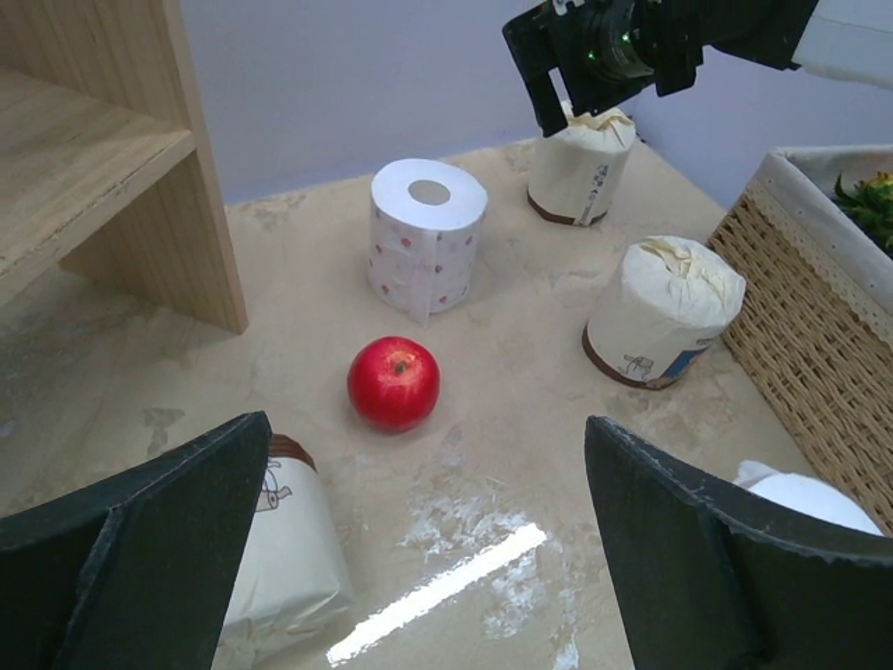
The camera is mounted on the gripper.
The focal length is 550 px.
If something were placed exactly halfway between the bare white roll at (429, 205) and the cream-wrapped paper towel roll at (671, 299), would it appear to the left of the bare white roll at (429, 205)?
No.

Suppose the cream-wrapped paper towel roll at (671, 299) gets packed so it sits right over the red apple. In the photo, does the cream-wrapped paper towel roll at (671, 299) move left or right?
Left.

